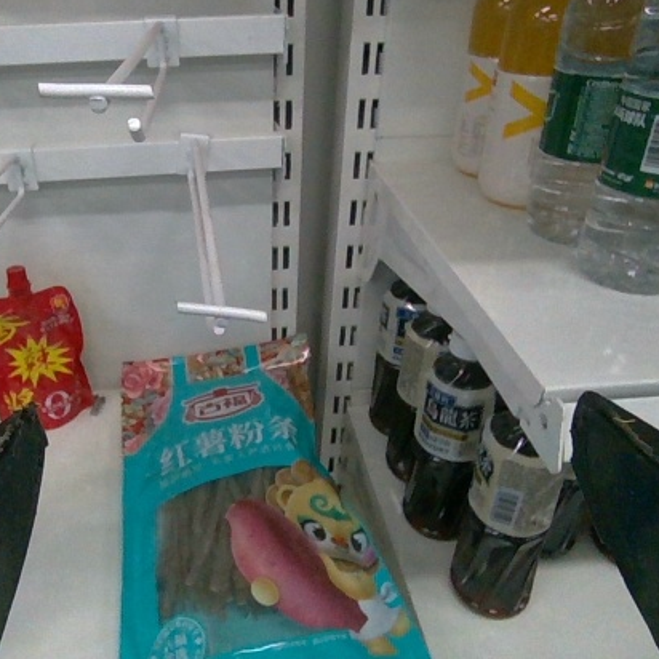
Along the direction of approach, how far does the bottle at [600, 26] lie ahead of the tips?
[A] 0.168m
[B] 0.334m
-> [B]
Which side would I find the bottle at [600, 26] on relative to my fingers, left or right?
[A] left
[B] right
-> [B]
